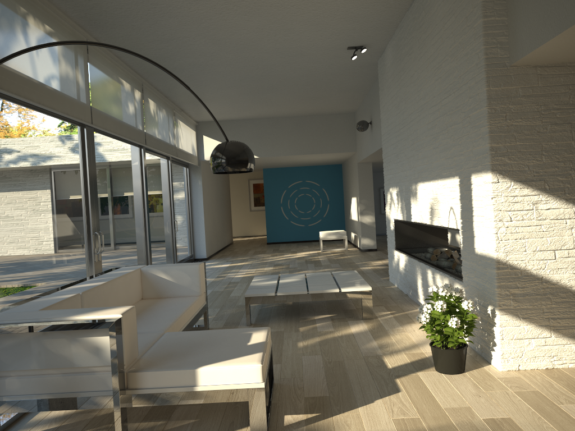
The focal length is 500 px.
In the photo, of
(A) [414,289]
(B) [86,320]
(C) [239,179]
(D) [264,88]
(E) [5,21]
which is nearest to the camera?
(B) [86,320]

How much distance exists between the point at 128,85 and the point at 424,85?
3.83 metres

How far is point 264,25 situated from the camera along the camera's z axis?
527cm

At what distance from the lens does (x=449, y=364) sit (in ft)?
10.4

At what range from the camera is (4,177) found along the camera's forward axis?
12.1 ft

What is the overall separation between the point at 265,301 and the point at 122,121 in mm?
3011

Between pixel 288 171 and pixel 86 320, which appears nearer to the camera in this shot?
pixel 86 320

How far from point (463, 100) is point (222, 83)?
477cm

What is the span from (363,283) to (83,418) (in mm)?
2944

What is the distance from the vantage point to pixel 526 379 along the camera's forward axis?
305 cm

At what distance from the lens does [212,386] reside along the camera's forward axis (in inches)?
96.8

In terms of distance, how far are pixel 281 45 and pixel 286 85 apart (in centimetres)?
205

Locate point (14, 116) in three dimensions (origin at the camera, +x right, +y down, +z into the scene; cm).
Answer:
(-212, -72, 387)

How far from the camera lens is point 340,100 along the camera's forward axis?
9413 millimetres

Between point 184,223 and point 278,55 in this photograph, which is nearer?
point 278,55

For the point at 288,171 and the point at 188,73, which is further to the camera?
the point at 288,171

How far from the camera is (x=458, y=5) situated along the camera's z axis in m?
3.57

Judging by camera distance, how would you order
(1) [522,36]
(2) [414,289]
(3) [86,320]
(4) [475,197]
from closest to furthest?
(3) [86,320]
(1) [522,36]
(4) [475,197]
(2) [414,289]

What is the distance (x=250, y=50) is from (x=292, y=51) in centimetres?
54

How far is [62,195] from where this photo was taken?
181 inches

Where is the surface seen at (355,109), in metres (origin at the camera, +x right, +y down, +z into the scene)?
(1.43, -2.10, 10.50)

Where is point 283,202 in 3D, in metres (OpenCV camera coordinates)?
(-0.12, -0.20, 14.37)

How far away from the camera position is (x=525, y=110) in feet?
10.4
